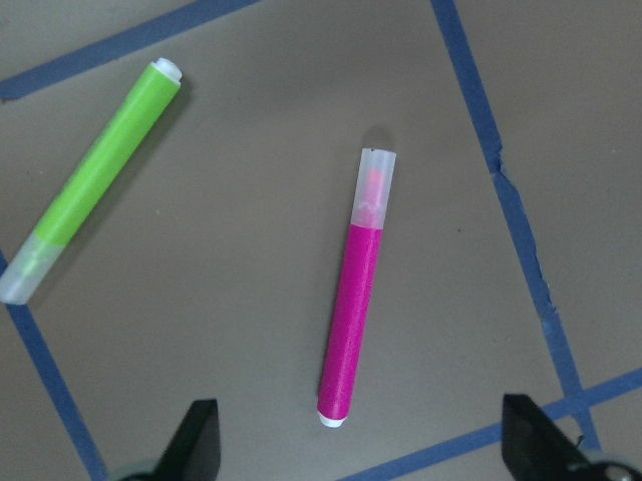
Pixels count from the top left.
Q: what is distance between the surface at x=71, y=334 and the surface at x=59, y=114
A: That's roughly 104 millimetres.
Q: If I'm looking through this camera, how far away is the surface at x=527, y=450?
A: Maybe 127 millimetres.
Q: From the camera, how far is the surface at x=71, y=334?
A: 227 millimetres.
Q: How far is the surface at x=125, y=434 from me, looking through this camera?
A: Roughly 233 millimetres from the viewpoint.
Q: What is the Euclidean distance between the surface at x=125, y=434 and the surface at x=473, y=415?
A: I get 174 millimetres.
